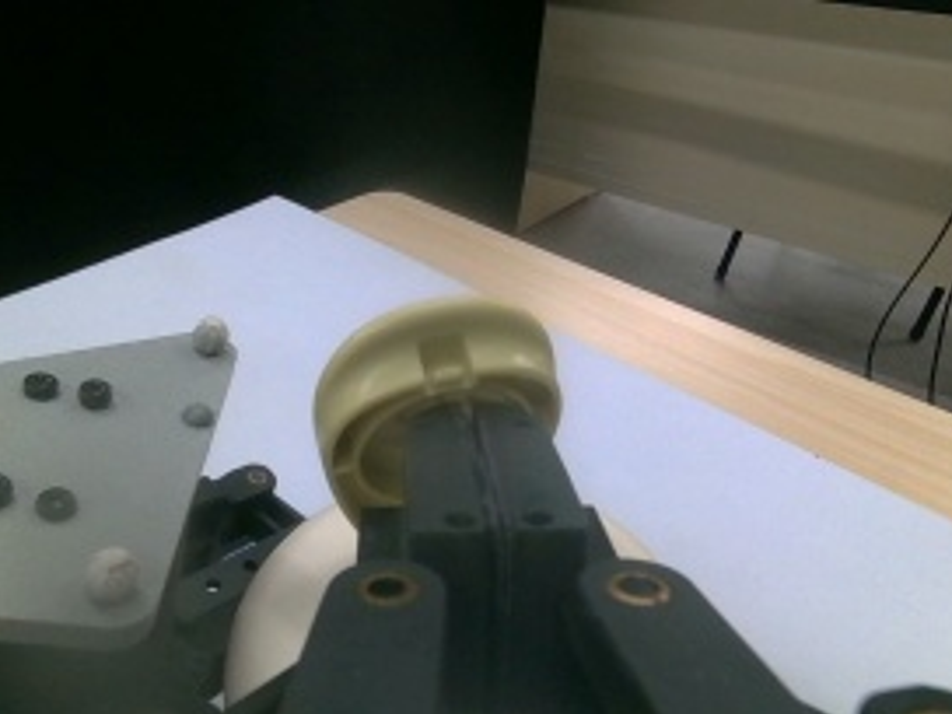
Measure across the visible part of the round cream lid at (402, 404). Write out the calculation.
Real span ≈ 3.5 cm
Edges: (321, 443), (545, 336)
Span in pixels = √((545 - 321)² + (443 - 336)²) = 248 px
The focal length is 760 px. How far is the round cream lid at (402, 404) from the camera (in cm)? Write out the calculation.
Distance = focal length · real span / span in pixels = 760 · 3.5 / 248 = 10.7 cm
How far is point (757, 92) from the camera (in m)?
1.275
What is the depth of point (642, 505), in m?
0.299
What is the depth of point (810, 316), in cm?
162.5
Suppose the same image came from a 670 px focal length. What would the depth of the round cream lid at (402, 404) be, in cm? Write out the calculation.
Distance = focal length · real span / span in pixels = 670 · 3.5 / 248 = 9.5 cm
